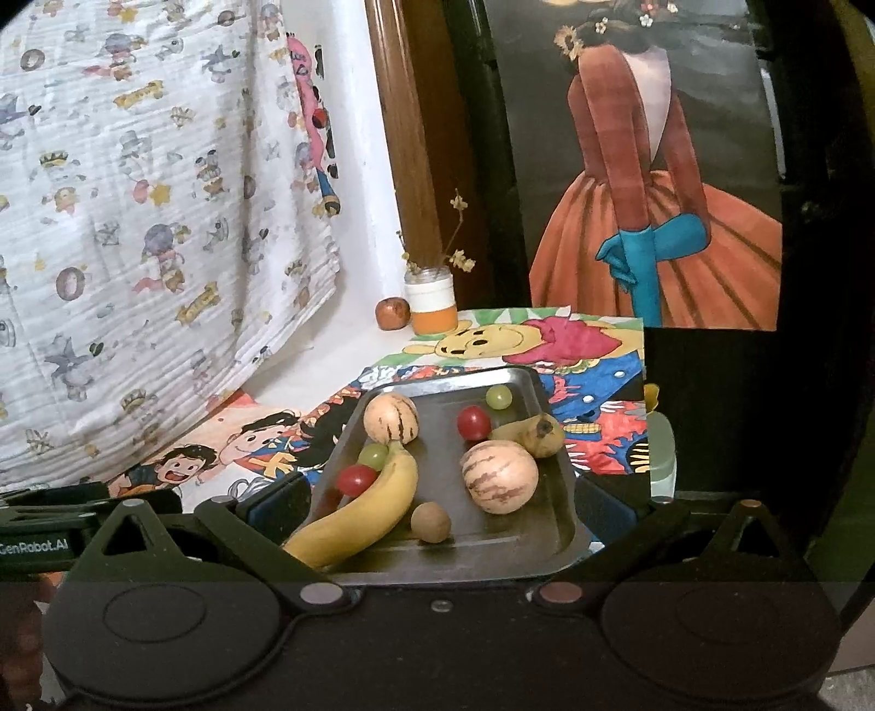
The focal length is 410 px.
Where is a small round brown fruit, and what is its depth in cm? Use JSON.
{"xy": [431, 522], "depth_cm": 25.7}
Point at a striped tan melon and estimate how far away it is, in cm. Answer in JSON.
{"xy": [499, 476], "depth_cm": 25.7}
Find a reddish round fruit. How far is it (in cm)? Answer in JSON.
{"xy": [392, 313], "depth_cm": 74.3}
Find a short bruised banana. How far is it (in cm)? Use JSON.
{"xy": [533, 434], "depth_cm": 26.8}
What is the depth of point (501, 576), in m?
0.218
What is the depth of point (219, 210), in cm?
43.4
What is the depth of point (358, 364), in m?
0.621
